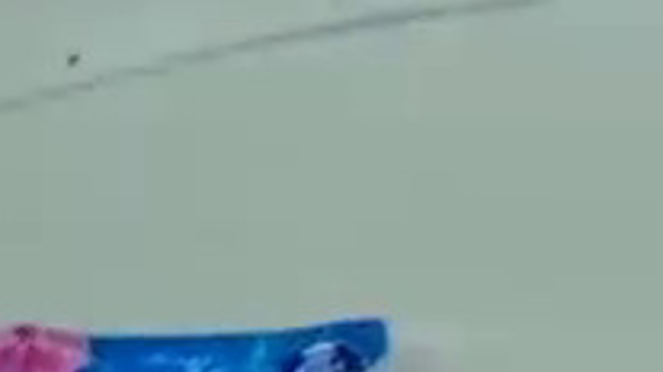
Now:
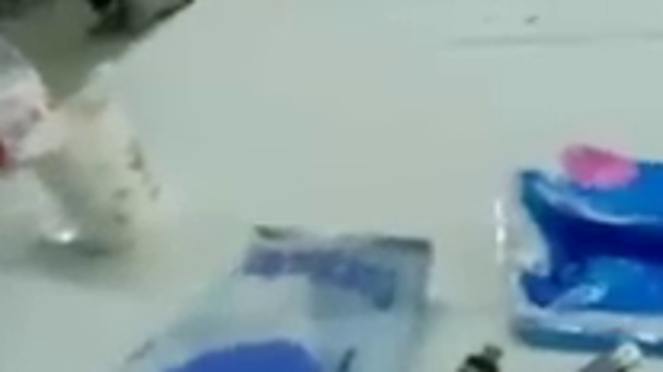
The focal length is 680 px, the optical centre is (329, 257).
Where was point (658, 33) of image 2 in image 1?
[221, 55]
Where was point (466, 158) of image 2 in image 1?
out of view
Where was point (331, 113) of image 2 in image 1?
out of view
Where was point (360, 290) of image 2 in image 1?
out of view
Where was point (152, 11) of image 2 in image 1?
out of view
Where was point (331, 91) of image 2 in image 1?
out of view
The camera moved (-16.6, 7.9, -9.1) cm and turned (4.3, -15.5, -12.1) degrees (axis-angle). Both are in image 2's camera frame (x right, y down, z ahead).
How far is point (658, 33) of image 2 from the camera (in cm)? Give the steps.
In image 1: (221, 55)
Lens distortion: too large to triangulate
Depth ≈ 39.1 cm
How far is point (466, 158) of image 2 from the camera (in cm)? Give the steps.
In image 1: out of view, so can't triangulate
Depth ≈ 35.3 cm
